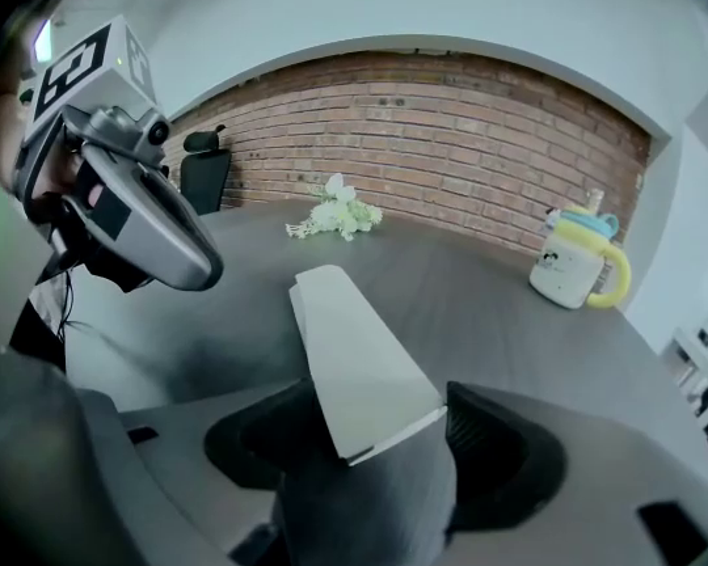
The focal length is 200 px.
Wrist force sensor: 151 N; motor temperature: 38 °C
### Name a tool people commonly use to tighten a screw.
A screwdriver

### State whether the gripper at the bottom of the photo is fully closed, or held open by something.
Held open by a white object

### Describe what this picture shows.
A gripper's black jaws are around a pale, box-like object over a dark grey table, with white flowers, a cup with a yellow handle, another gripper device on the left and a brick wall behind.

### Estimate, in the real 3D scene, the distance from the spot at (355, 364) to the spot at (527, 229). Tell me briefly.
About 837 mm apart.

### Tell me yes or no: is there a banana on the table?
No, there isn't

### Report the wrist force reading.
The wrist force reading is 151 N.

